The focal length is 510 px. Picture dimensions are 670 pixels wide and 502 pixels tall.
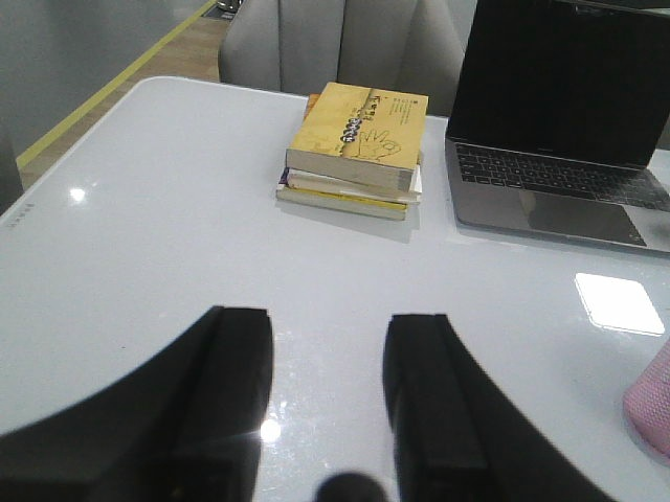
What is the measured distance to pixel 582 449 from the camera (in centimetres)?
39.4

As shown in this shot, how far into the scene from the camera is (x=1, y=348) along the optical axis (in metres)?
0.404

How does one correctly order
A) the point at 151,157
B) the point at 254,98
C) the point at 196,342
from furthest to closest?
the point at 254,98, the point at 151,157, the point at 196,342

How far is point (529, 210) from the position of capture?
0.633 metres

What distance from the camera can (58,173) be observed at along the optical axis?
1.954 ft

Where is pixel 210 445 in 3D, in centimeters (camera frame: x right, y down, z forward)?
(-1.8, 3.1, 7.4)

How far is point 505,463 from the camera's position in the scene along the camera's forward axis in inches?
2.75

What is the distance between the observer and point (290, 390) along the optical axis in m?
0.405

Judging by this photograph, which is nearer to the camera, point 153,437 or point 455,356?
point 153,437

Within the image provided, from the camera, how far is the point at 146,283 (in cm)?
47.5

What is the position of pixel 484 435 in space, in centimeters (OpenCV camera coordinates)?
(2.2, 3.1, 7.6)

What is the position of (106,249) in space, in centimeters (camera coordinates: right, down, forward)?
(-22.4, 2.1, 50.5)

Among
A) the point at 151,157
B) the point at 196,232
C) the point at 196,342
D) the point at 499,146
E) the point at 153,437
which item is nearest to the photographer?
the point at 153,437

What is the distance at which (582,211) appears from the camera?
2.116 ft

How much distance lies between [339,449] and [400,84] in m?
0.847

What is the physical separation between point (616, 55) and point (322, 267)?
1.657ft

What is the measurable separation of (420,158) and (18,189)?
1.848ft

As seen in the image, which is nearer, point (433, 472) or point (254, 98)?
point (433, 472)

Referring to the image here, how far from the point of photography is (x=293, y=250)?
0.537m

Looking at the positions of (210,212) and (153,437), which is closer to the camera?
(153,437)

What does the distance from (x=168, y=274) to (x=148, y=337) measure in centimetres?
7.6

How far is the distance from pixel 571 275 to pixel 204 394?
0.546 meters

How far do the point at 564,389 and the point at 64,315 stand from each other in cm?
42.6
